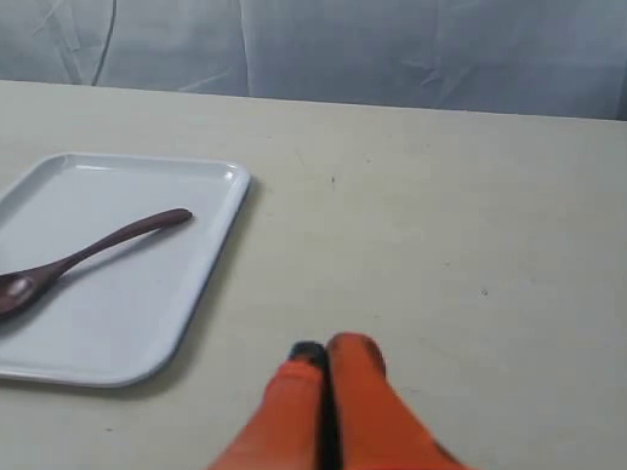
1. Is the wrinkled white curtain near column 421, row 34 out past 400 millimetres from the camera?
Yes
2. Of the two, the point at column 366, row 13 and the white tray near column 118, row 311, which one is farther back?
The point at column 366, row 13
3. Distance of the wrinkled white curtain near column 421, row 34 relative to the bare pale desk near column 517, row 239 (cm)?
~36.2 centimetres
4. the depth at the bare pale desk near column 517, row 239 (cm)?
~45.7 centimetres
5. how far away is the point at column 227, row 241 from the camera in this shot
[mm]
~458 millimetres
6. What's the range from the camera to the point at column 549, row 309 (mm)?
~393 millimetres
